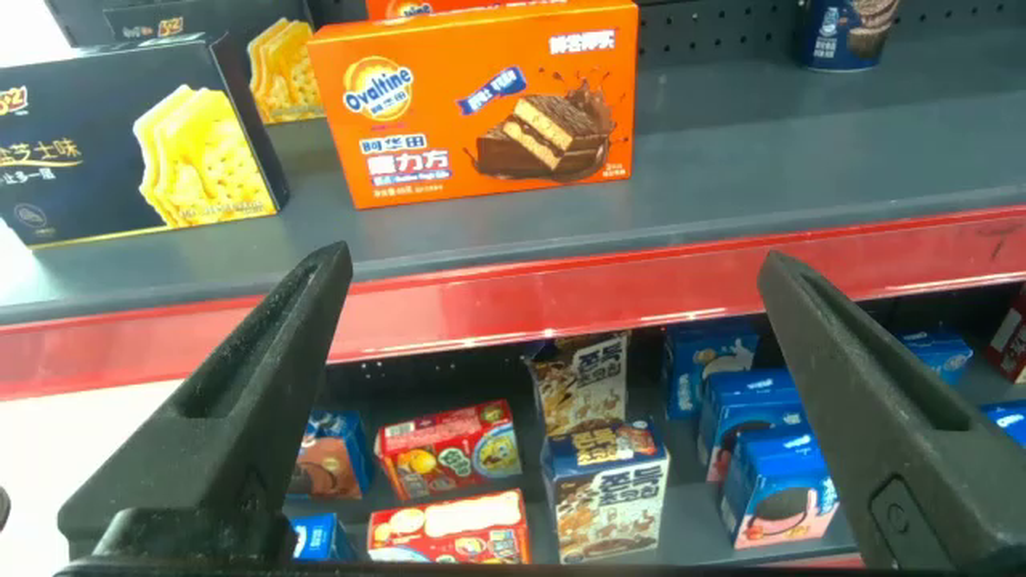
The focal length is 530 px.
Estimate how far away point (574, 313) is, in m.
0.28
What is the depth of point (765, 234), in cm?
28.3
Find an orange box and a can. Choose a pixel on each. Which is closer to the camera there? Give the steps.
Orange box: at (478, 98), depth ≈ 29.1 cm
Can: at (845, 24), depth ≈ 43.7 cm
Compare the depths: 29.1 < 43.7
Answer: orange box
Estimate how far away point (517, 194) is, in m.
0.33
